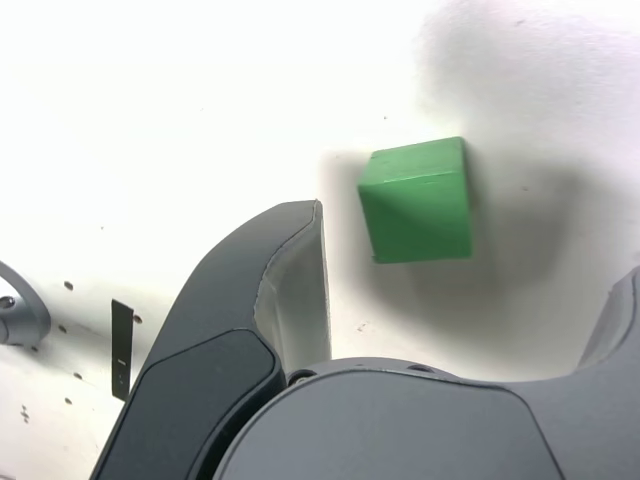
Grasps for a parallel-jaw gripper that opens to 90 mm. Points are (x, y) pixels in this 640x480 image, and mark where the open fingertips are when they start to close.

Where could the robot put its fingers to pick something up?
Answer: [[354, 199], [495, 180]]

